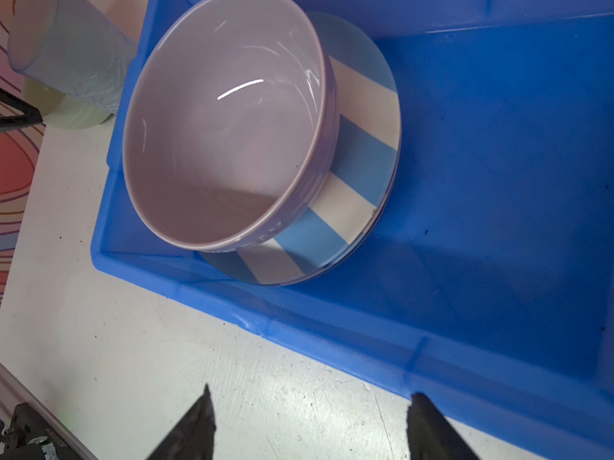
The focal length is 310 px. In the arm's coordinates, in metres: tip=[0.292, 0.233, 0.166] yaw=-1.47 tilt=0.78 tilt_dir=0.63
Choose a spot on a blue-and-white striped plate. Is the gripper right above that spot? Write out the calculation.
Blue-and-white striped plate: pixel (360, 161)
Where the gripper would land: (360, 371)
Error right in the picture ≈ -0.010 m
Error up in the picture ≈ 0.118 m
Picture right, in the arm's axes = (cos(yaw), sin(yaw)) = (cos(-1.47), sin(-1.47)) = (0.101, -0.995)
Picture up, in the arm's axes = (-sin(yaw), cos(yaw)) = (0.995, 0.101)
Move = error right · picture right + error up · picture up = -0.010 · (0.101, -0.995) + 0.118 · (0.995, 0.101) = (0.116, 0.022) m
Goal = tip + move = (0.292, 0.233) + (0.116, 0.022) = (0.408, 0.255) m
Distance to move = √(0.116² + 0.022²) = 0.118 m
Lined up (within 0.02 m)? 0.118 ≥ 0.02, so no
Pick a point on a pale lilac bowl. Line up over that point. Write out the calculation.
Pale lilac bowl: pixel (222, 119)
Where the gripper would land: (360, 371)
Error right in the picture ≈ -0.118 m
Error up in the picture ≈ 0.165 m
Picture right, in the arm's axes = (cos(yaw), sin(yaw)) = (cos(-1.47), sin(-1.47)) = (0.101, -0.995)
Picture up, in the arm's axes = (-sin(yaw), cos(yaw)) = (0.995, 0.101)
Move = error right · picture right + error up · picture up = -0.118 · (0.101, -0.995) + 0.165 · (0.995, 0.101) = (0.152, 0.134) m
Goal = tip + move = (0.292, 0.233) + (0.152, 0.134) = (0.444, 0.367) m
Distance to move = √(0.152² + 0.134²) = 0.203 m
Lined up before the move (within 0.02 m)? 0.203 ≥ 0.02, so no
